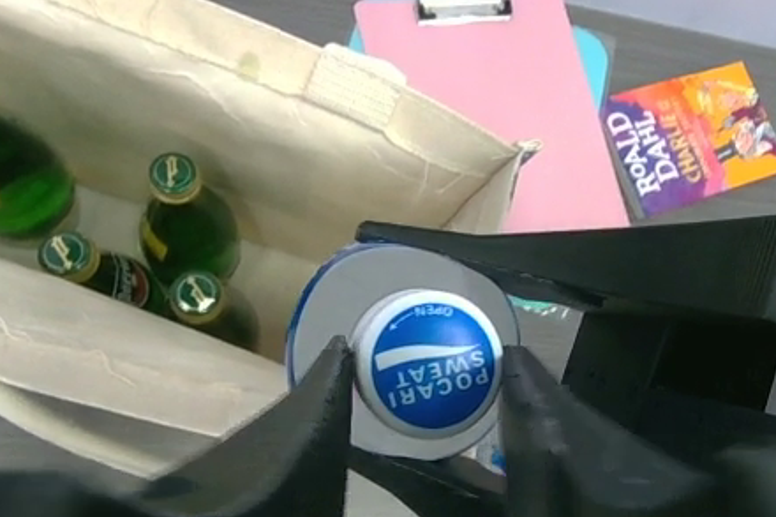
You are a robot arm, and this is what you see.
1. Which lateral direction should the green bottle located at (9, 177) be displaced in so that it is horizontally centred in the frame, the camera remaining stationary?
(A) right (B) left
(A)
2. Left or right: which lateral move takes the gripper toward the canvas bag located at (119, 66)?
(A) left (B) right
(A)
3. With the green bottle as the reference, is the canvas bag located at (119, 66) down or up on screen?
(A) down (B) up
(B)
